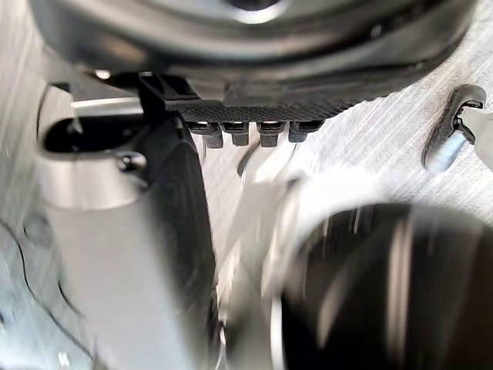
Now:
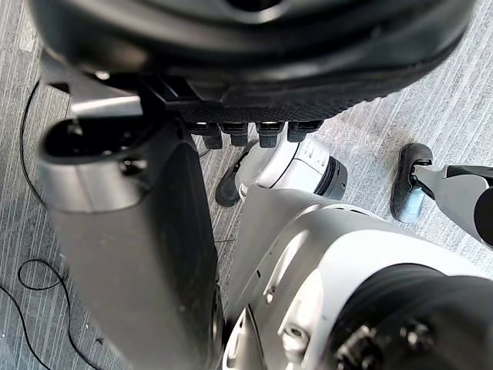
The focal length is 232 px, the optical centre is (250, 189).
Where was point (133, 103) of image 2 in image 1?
moved
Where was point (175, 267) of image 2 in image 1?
on the gripper
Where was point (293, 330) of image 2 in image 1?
out of view
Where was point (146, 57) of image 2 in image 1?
on the gripper
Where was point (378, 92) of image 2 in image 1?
on the gripper
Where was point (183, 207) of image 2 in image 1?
on the gripper
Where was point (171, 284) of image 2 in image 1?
on the gripper
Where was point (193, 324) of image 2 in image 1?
on the gripper
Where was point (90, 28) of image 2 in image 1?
on the gripper
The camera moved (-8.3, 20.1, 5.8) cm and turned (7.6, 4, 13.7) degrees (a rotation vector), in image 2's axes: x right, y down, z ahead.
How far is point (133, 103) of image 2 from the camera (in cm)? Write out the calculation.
Match in image 1: it moved, so can't triangulate
Depth by eye ≈ 5.1 cm
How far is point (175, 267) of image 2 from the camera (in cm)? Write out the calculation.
Match in image 1: it moves with the camera, so can't triangulate
Depth by eye ≈ 5.7 cm
